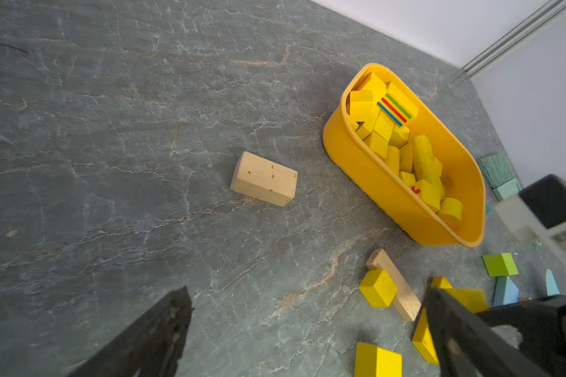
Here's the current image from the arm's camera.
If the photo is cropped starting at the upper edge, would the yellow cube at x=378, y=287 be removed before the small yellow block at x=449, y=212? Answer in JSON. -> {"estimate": "no"}
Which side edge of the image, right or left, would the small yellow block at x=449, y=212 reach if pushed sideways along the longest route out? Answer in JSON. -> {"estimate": "left"}
